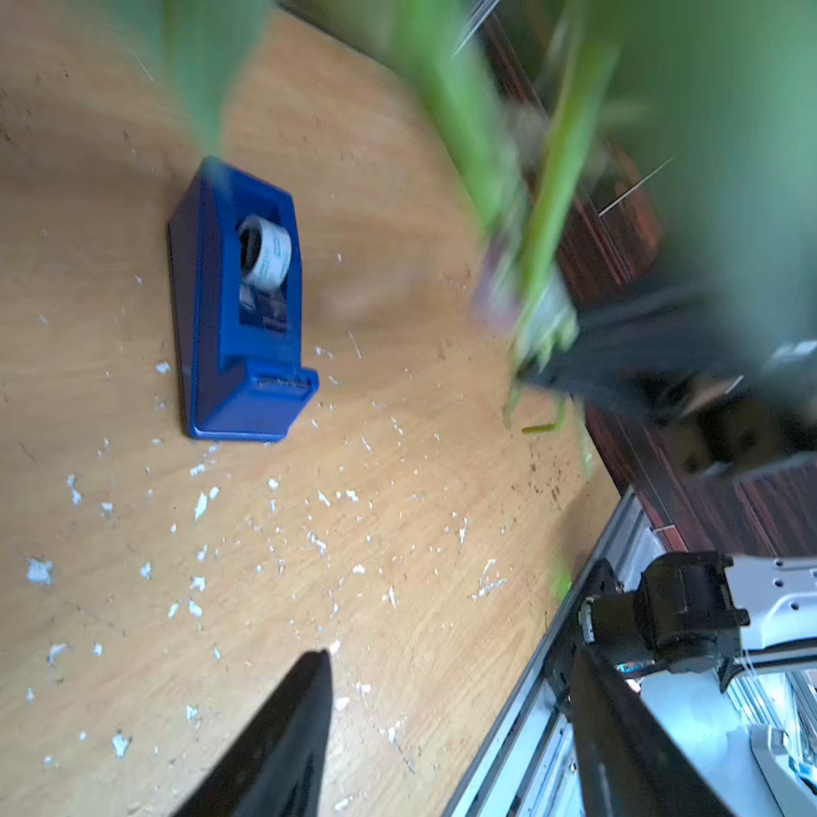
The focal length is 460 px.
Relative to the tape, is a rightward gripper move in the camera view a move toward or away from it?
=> Away from
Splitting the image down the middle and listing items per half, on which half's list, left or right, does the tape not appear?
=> Right
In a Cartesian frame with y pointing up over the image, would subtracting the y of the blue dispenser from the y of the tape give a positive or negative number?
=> Positive
